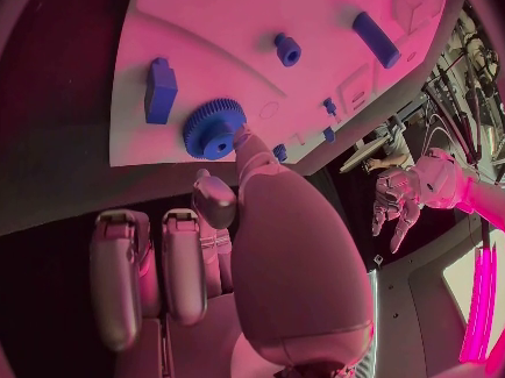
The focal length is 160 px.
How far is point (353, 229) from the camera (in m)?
2.04
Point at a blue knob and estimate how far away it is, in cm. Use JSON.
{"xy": [287, 50], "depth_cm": 7.0}
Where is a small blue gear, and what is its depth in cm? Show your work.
Position in the image: (208, 134)
Edge pixels: (199, 157), (226, 99)
Size in pixels = sqrt((226 - 199)^2 + (157 - 99)^2) = 64 px
Real size: about 4.9 cm
Depth = focal length * real size / size in pixels = 160 * 4.9 / 64 = 12.2 cm
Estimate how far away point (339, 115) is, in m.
0.25
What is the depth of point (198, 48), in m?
0.07
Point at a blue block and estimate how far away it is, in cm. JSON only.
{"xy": [162, 90], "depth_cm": 6.3}
